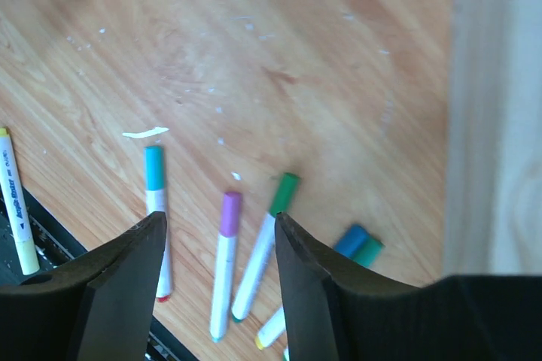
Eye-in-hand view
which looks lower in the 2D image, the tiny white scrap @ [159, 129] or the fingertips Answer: the fingertips
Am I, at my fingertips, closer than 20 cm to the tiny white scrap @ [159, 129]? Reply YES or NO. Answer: YES
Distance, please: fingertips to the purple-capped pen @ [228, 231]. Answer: 8.0 cm
